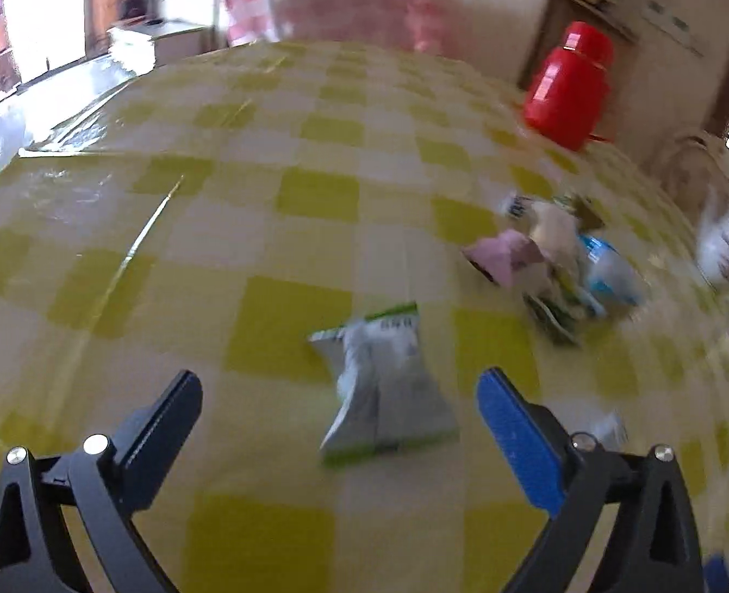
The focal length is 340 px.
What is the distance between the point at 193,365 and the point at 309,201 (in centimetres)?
13.6

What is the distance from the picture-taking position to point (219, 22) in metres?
1.73

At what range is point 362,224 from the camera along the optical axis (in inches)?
8.68

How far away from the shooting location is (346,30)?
78.2cm

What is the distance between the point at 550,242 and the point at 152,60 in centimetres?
296.7

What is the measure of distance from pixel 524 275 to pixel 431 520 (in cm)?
16.2

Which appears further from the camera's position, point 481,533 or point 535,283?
point 535,283

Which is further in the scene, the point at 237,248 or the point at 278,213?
the point at 278,213

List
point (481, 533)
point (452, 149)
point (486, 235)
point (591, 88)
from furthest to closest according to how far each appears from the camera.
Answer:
point (591, 88)
point (452, 149)
point (486, 235)
point (481, 533)

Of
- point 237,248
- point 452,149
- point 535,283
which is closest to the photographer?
point 237,248

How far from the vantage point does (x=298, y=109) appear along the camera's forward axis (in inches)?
12.42

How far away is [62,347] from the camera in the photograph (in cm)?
11.8

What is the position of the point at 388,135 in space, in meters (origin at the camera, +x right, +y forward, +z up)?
(0.027, 0.316, 0.165)

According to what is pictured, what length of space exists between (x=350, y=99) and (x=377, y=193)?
0.656 ft

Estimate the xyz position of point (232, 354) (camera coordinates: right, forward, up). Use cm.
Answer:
(-6.1, 14.6, -2.8)

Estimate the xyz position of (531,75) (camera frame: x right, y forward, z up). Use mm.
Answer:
(613, 886, 763)

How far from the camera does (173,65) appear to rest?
14.60 inches

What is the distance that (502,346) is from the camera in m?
0.19

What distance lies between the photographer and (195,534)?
95mm

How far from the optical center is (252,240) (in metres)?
0.19

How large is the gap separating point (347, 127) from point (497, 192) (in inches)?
6.34

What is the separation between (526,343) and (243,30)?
1096 millimetres

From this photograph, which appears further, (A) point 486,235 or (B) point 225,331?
(A) point 486,235
